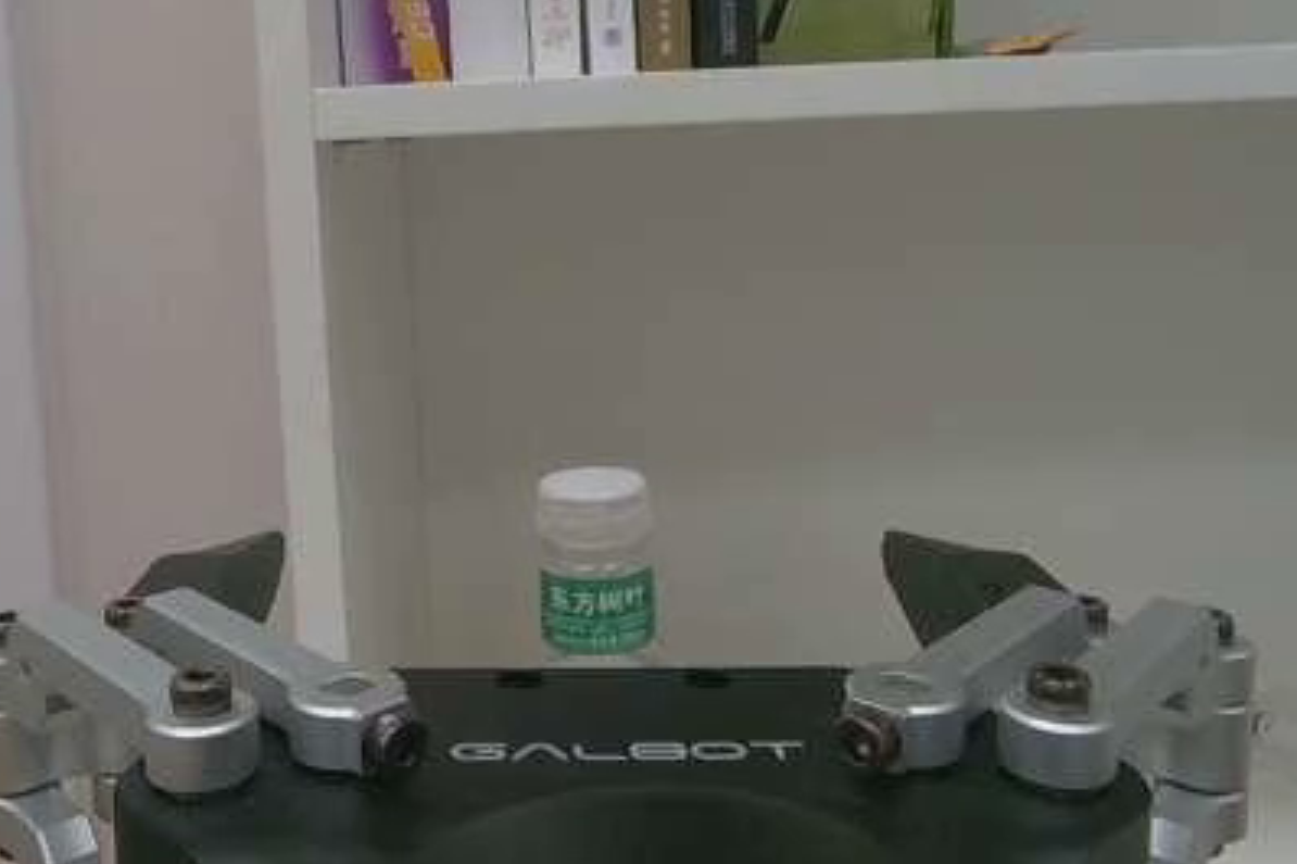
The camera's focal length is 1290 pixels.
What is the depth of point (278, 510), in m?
0.711
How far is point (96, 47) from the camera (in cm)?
69.1
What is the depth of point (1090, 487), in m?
0.686
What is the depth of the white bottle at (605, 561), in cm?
45.8
